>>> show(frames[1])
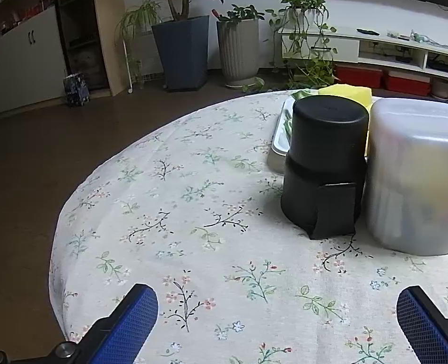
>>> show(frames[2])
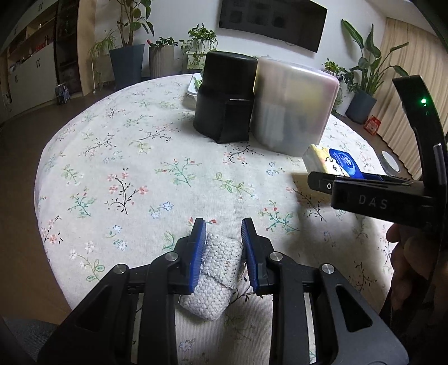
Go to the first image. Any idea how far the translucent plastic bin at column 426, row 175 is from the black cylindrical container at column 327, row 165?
approximately 8.4 centimetres
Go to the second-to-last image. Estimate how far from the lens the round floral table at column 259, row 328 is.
approximately 20.1 centimetres
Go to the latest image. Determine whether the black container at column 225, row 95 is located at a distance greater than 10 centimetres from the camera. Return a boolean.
true
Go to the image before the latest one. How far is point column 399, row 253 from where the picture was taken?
approximately 23.3 centimetres
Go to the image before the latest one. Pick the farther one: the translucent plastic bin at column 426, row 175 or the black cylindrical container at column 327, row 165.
the black cylindrical container
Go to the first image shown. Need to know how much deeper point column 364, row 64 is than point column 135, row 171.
approximately 136.9 centimetres
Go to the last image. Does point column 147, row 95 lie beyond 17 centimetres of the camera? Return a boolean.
true
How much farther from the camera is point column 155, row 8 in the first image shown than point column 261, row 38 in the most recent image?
35.6 centimetres
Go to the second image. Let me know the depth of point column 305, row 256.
approximately 13.0 centimetres
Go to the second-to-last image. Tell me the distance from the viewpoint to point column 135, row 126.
approximately 173.0 centimetres
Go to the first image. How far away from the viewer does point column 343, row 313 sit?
approximately 19.8 centimetres
